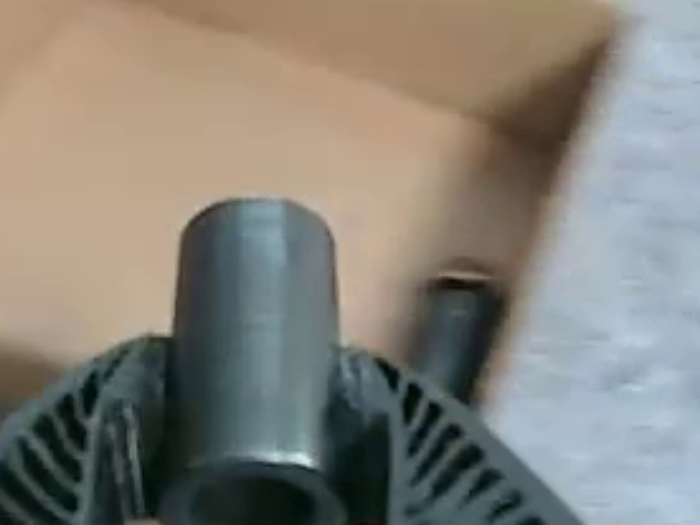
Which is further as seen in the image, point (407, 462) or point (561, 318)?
point (561, 318)

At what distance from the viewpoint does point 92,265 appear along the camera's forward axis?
0.272m

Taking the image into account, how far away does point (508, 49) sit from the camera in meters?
0.299

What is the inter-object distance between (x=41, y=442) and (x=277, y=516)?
0.027 metres

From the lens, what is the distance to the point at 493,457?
0.352 feet

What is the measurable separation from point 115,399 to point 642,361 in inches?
7.34

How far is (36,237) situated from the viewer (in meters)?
0.275

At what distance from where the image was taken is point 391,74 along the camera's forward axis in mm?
319

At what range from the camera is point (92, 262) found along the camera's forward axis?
273 mm

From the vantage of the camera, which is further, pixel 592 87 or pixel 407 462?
pixel 592 87

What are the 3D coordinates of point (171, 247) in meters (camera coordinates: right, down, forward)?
(-0.044, -0.004, 0.279)

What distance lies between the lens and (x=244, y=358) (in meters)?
0.118

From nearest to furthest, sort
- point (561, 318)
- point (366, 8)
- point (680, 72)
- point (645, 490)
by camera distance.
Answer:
point (645, 490) → point (561, 318) → point (366, 8) → point (680, 72)

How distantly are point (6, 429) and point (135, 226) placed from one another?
17.6cm

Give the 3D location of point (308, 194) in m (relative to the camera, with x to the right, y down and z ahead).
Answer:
(-0.011, -0.018, 0.295)

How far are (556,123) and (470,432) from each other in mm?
211

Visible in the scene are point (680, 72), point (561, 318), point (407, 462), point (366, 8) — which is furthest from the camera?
point (680, 72)

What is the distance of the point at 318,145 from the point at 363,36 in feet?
0.113

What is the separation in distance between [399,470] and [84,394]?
33 millimetres

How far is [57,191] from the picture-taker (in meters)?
0.286

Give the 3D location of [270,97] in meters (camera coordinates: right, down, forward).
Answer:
(-0.022, -0.046, 0.316)

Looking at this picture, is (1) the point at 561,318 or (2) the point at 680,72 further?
(2) the point at 680,72

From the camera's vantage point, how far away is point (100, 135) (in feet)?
0.982
